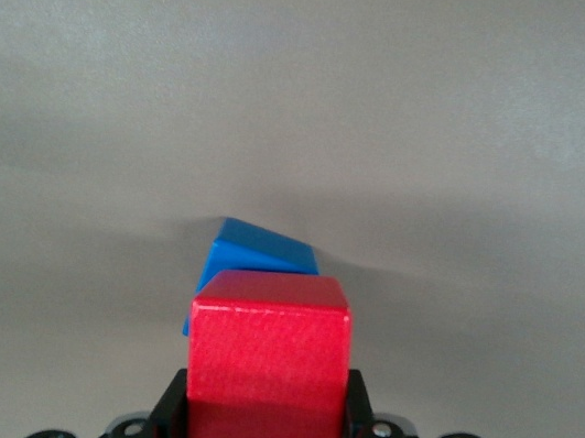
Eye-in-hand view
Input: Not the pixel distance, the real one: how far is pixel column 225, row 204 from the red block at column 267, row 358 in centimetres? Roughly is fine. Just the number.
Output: 11
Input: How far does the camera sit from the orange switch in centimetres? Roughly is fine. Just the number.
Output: orange switch not visible
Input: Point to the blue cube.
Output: column 255, row 259
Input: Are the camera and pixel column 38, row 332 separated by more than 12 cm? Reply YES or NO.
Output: YES
